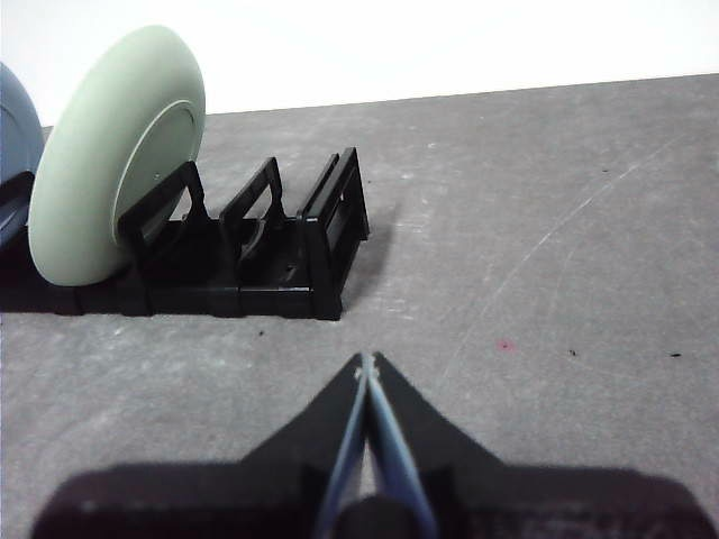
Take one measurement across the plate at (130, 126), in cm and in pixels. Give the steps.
Real size ≈ 17.6 cm
Edges: (39, 272), (186, 46)
Size in pixels = √((186 - 39)² + (272 - 46)²) = 270 px
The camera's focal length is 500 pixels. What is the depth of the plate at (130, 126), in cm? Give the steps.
Depth = focal length × real size / size in pixels = 500 × 17.6 / 270 = 32.6 cm
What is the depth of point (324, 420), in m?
0.092
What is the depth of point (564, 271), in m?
0.353
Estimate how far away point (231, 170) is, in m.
0.608
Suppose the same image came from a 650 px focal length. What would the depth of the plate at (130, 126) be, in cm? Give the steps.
Depth = focal length × real size / size in pixels = 650 × 17.6 / 270 = 42.4 cm
